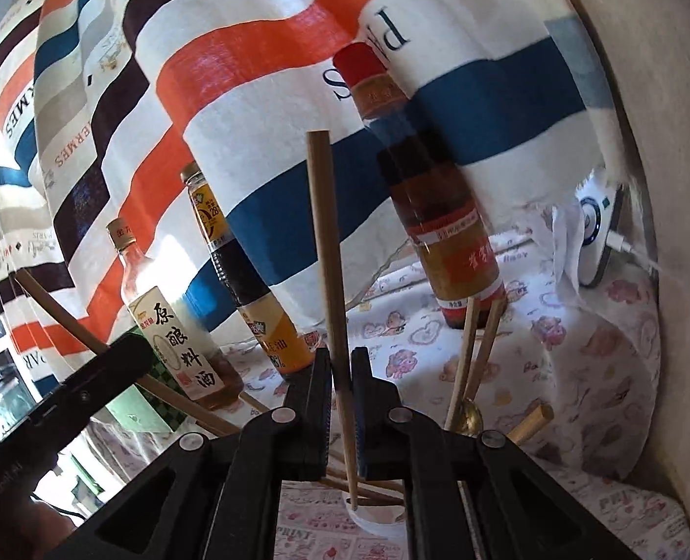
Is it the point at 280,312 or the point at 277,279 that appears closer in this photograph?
the point at 277,279

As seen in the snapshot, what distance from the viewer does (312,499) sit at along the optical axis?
29.6 centimetres

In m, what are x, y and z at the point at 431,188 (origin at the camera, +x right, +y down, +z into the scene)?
(0.064, -0.068, 0.209)

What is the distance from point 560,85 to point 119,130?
43.6 centimetres

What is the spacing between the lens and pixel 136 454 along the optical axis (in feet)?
1.43

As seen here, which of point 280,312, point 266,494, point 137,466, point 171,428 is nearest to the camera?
point 266,494

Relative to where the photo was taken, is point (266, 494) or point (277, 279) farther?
point (277, 279)

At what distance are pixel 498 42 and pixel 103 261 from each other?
0.54 m

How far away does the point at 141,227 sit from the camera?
298 mm

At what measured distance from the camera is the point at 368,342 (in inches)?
11.84

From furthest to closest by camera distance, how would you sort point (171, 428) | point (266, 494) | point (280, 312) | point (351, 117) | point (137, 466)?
1. point (137, 466)
2. point (171, 428)
3. point (280, 312)
4. point (351, 117)
5. point (266, 494)

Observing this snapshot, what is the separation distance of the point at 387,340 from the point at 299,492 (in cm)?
23.8

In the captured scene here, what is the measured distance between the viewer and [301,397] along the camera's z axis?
89 millimetres

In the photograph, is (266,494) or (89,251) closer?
(266,494)

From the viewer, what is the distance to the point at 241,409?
29.3 centimetres

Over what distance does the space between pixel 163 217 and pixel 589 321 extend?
41.5 centimetres

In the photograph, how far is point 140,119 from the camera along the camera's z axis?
0.24 meters

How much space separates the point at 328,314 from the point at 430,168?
0.513 ft

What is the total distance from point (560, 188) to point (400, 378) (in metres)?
0.19

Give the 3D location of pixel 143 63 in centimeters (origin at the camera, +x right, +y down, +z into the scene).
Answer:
(-18.1, -19.6, 17.1)

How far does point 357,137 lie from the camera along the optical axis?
0.750 ft

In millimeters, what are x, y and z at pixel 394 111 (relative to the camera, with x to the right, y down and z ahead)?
(38, -125, 197)

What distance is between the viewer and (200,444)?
64 millimetres
